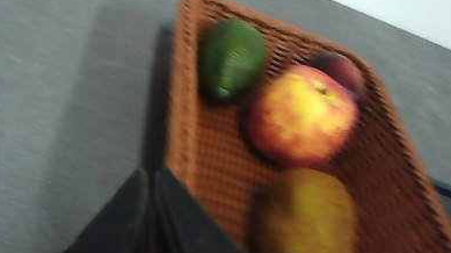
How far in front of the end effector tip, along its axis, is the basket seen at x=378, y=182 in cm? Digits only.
22.9

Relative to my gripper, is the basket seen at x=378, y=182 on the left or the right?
right

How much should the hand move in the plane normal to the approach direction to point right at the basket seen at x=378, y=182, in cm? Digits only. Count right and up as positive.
[16.6, -15.2]

